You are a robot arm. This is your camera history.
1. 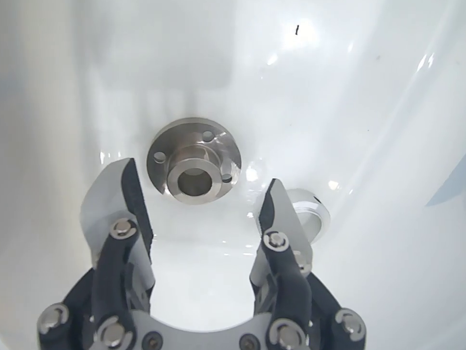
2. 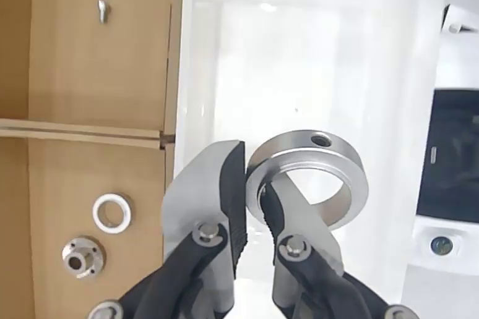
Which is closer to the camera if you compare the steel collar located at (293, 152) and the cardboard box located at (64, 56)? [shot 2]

the steel collar

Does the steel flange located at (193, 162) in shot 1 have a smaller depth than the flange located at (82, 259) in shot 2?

yes

